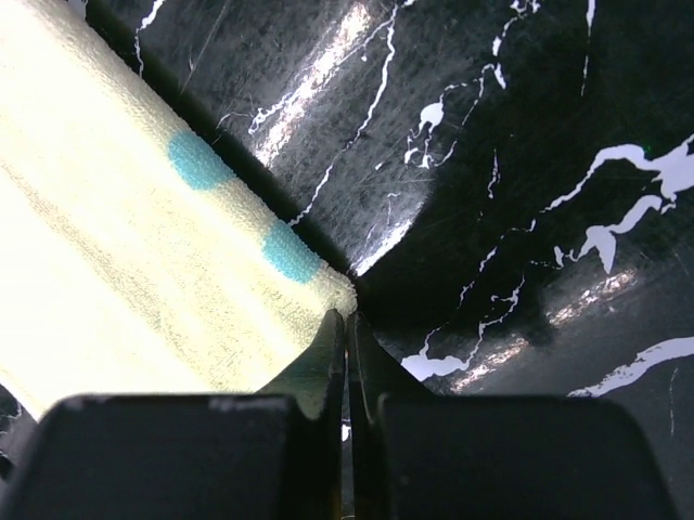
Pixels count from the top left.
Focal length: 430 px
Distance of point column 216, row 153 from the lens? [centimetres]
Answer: 14.7 centimetres
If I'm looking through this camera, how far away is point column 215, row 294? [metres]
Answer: 0.163 metres
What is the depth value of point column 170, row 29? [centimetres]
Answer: 13.5 centimetres
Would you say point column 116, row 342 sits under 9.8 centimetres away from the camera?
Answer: nope
